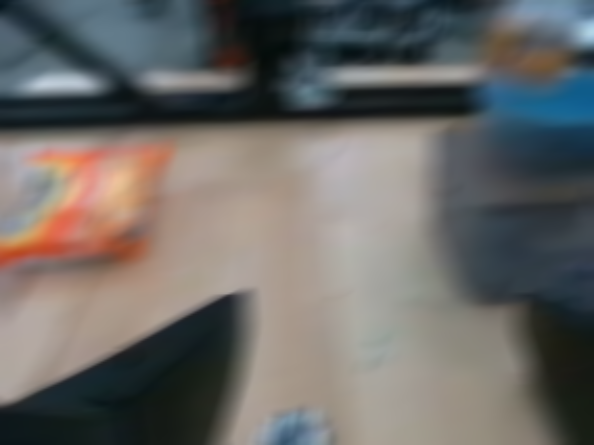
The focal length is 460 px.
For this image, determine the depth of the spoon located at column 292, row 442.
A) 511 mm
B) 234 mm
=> B
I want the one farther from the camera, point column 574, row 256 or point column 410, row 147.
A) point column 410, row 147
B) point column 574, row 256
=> A
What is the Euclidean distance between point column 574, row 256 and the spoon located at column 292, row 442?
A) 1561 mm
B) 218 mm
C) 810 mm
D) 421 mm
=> B
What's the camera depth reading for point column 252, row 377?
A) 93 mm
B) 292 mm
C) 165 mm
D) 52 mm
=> B
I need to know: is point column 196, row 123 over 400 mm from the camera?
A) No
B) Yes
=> B
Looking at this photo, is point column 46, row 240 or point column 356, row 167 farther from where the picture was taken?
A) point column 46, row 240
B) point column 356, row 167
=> B
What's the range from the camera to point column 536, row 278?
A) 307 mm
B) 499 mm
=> A
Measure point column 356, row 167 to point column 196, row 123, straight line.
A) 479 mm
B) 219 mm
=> B
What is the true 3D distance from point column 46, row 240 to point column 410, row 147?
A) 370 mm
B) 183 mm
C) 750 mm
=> A
